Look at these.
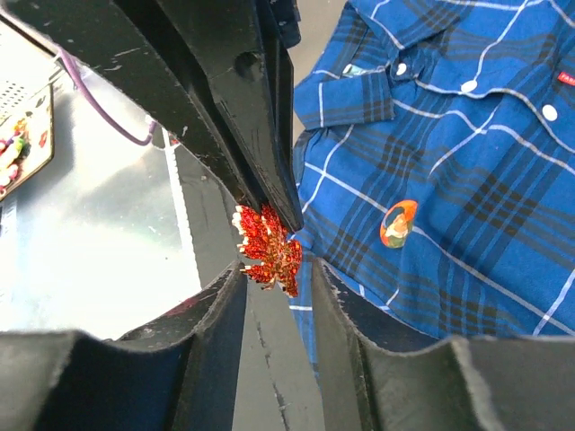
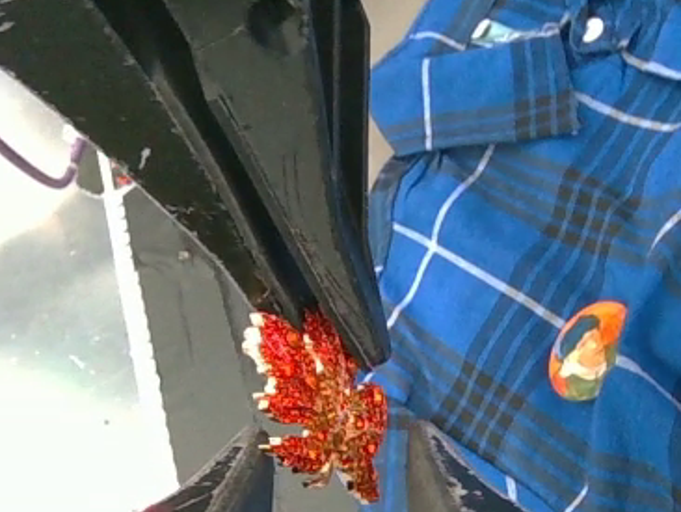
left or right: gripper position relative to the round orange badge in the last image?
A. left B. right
A
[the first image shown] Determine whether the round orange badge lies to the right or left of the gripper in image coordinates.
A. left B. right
B
